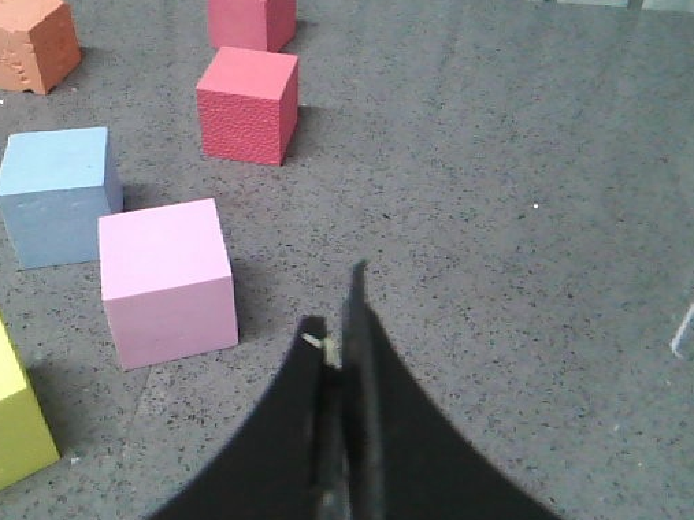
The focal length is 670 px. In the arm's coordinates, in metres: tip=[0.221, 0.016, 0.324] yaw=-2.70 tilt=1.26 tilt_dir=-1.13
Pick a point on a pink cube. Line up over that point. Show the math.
Pink cube: at (164, 268)
Going straight down, the gripper lands: below the image
Gap right in the image ≈ -0.086 m
Gap up in the image ≈ 0.167 m
Image right, in the arm's axes = (cos(yaw), sin(yaw)) = (cos(-2.70), sin(-2.70)) = (-0.904, -0.427)
Image up, in the arm's axes = (-sin(yaw), cos(yaw)) = (0.427, -0.904)
Move = gap right × image right + gap up × image up = -0.086 × (-0.904, -0.427) + 0.167 × (0.427, -0.904) = (0.149, -0.114) m
New position = tip + move = (0.221, 0.016) + (0.149, -0.114) = (0.370, -0.098) m
Distance to move = √(0.149² + (-0.114)²) = 0.188 m
Lined up to begin with (within 0.02 m)? 0.188 ≥ 0.02, so no
